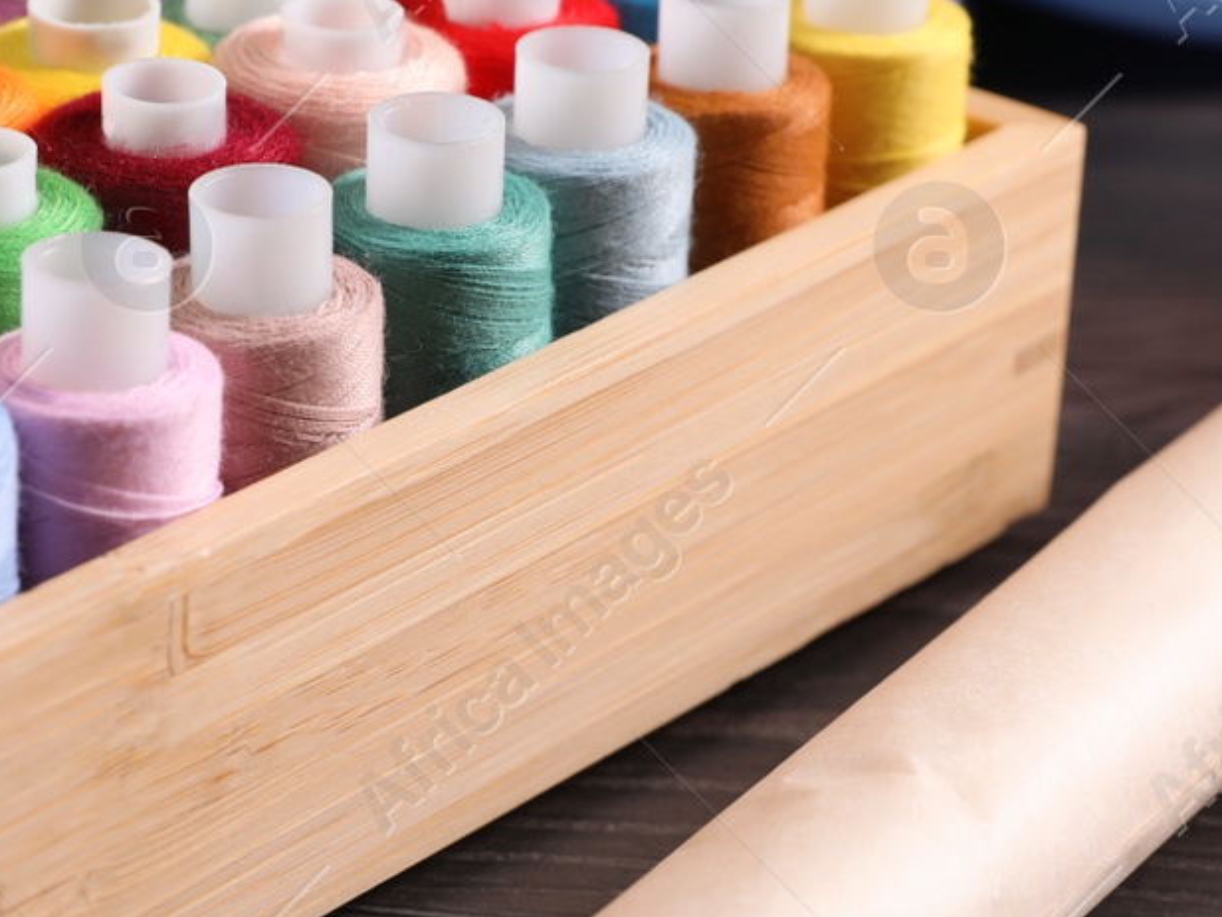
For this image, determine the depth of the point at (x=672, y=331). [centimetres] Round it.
Approx. 58 centimeters
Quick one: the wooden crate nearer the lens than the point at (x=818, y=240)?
Yes
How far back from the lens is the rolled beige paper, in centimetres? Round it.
Approx. 54 centimeters
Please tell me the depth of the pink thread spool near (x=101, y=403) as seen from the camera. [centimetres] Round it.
Approx. 53 centimeters
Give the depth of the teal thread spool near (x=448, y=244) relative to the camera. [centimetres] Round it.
Approx. 56 centimeters
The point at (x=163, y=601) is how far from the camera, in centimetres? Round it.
Approx. 52 centimeters
